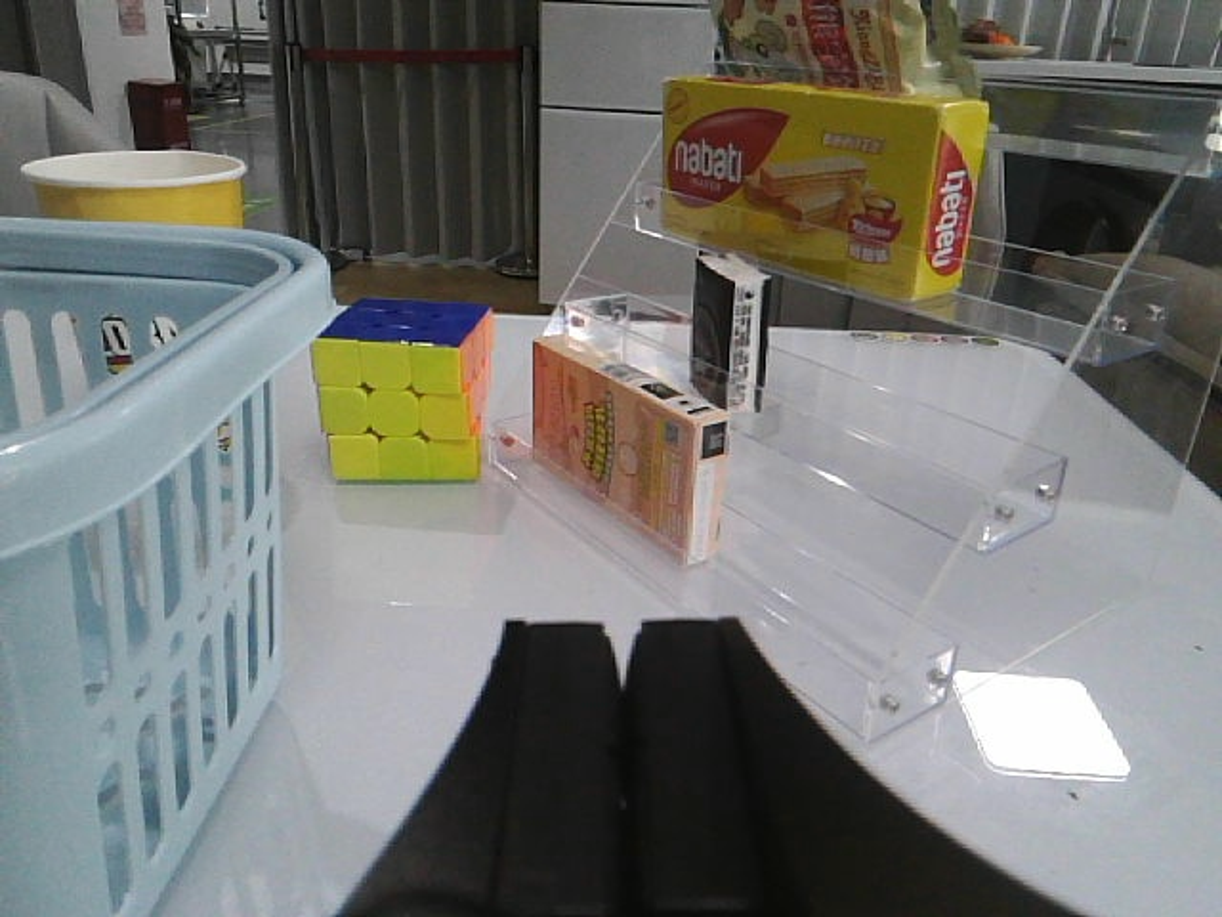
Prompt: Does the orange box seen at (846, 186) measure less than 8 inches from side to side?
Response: Yes.

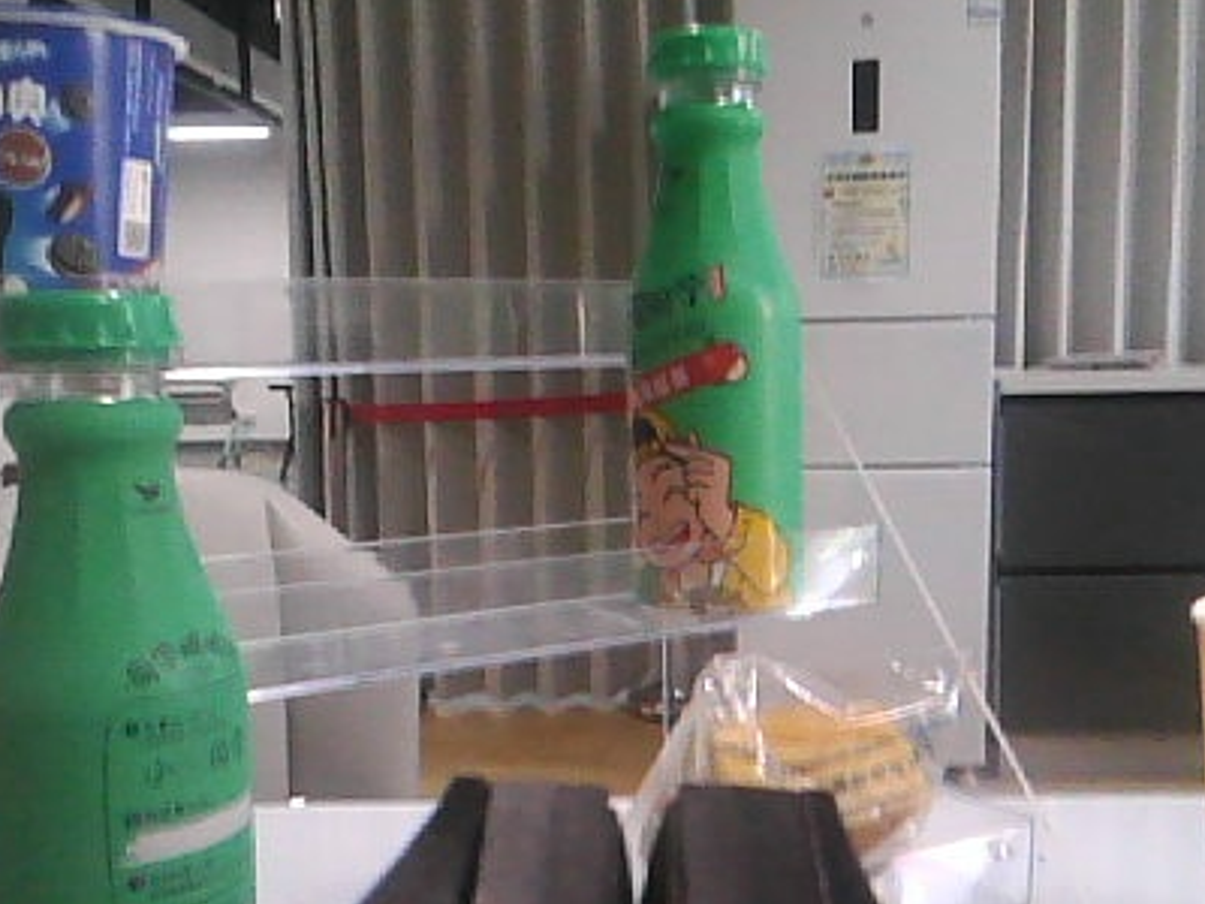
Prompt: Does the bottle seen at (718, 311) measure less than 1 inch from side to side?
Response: No.

